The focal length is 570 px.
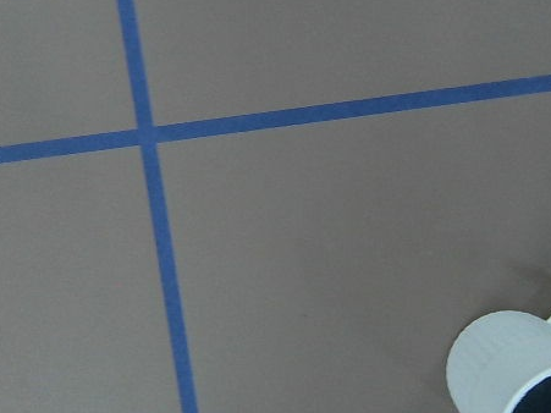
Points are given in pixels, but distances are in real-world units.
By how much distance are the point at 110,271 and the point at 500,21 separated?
27.8 cm

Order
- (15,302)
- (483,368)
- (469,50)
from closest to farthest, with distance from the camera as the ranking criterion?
(483,368), (469,50), (15,302)

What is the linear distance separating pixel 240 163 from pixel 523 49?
18.3 centimetres

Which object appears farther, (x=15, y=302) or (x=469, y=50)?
(x=15, y=302)

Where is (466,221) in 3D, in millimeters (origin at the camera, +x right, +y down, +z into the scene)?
(116, 9, 340)

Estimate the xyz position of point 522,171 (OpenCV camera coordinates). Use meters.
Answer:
(0.149, -0.021, 0.336)

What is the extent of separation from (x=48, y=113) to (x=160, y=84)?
0.069 metres

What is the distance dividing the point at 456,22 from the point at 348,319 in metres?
0.190

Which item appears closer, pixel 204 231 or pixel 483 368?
pixel 483 368

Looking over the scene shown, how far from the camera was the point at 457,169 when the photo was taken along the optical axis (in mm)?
337

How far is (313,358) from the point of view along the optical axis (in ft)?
1.148

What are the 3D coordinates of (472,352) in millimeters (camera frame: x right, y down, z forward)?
(109, 81, 315)

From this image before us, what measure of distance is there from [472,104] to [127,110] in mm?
206

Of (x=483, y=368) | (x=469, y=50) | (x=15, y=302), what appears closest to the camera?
(x=483, y=368)

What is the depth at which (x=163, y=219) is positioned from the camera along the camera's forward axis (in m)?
0.346

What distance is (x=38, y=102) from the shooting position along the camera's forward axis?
0.342 metres

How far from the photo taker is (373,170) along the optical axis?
0.339m

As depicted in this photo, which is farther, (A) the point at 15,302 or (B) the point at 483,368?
(A) the point at 15,302

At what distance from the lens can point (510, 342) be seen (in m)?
0.293

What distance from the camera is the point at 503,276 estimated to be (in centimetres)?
34.2

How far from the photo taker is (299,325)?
0.348m

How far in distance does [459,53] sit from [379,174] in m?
0.087

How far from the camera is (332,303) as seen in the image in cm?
34.7
